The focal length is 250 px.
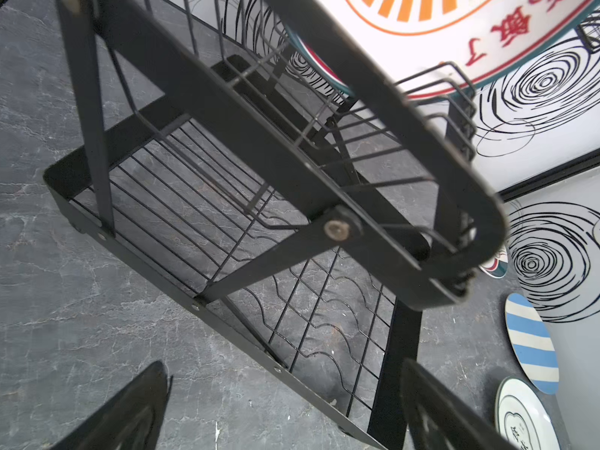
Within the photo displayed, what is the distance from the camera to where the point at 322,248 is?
0.094 m

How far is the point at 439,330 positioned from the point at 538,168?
1.978 ft

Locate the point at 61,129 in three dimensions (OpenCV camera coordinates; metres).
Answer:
(-0.262, -0.097, 0.261)

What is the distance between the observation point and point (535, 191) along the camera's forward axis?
31.35 inches

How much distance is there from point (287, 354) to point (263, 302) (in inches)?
2.57

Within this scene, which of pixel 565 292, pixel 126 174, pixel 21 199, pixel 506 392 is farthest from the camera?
pixel 565 292

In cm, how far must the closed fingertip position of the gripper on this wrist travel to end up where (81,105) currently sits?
12.5

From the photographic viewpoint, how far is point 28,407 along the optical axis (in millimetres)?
183

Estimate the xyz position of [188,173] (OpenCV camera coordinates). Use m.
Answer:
(-0.146, -0.062, 0.319)

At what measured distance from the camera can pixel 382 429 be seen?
287 mm

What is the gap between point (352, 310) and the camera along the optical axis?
0.381 meters

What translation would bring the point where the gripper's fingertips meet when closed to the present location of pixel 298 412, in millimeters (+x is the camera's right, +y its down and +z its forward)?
(3, 152, 197)

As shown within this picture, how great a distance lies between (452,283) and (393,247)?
0.030m

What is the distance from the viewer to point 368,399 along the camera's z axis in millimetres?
345

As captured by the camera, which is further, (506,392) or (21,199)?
(506,392)

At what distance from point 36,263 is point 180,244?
0.401 ft

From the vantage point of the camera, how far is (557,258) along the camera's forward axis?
0.716 m

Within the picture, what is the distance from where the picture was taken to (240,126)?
73 millimetres

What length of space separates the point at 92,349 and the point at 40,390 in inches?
1.56

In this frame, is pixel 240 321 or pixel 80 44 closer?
pixel 80 44

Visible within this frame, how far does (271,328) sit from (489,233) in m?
0.271

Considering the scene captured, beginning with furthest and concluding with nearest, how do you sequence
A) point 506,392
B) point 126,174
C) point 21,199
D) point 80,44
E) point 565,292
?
1. point 565,292
2. point 506,392
3. point 126,174
4. point 21,199
5. point 80,44

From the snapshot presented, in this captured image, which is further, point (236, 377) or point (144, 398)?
point (236, 377)

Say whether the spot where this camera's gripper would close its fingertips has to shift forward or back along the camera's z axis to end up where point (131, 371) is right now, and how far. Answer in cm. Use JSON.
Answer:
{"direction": "forward", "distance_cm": 13.0}

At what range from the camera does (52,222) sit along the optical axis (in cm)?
23.0

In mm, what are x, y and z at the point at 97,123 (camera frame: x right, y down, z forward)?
(-86, -40, 102)

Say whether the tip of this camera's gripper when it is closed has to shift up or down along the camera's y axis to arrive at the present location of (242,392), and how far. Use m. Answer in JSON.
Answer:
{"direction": "down", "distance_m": 0.117}
